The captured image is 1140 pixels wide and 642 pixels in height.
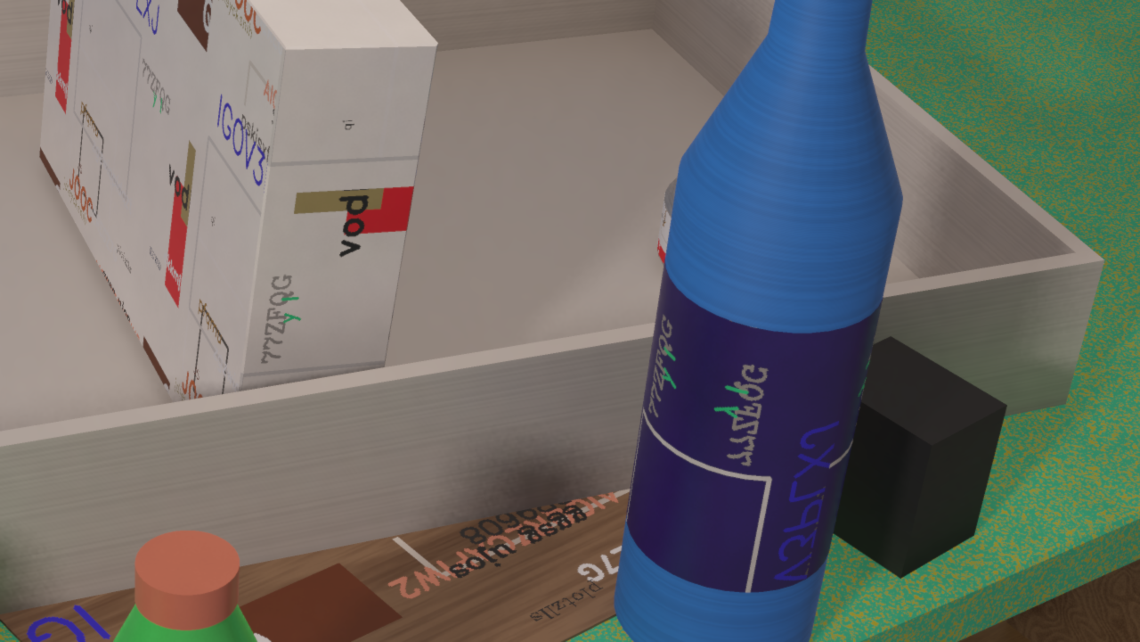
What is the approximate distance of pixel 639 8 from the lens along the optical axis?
4.218ft

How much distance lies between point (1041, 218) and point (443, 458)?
0.30 metres

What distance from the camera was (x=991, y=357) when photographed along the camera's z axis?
0.97 metres

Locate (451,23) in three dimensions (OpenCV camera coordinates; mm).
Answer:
(-64, -162, 1236)

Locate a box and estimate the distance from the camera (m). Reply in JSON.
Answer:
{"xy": [241, 176], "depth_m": 0.830}

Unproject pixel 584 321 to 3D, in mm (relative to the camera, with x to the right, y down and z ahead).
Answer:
(7, 0, 1022)

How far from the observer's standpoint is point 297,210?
0.82 meters

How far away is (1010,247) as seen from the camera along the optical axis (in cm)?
101.8

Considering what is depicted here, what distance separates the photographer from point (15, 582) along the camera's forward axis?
81.0 centimetres

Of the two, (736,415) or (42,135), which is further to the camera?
(42,135)

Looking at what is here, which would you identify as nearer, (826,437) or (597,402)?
(826,437)

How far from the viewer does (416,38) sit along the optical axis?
809mm

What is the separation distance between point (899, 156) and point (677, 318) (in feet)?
1.15

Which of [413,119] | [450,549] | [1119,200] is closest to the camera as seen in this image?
[413,119]

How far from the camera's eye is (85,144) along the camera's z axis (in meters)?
1.01

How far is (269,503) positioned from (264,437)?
0.101 ft

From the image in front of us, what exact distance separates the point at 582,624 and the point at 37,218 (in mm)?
360

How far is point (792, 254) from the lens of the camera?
2.405 ft
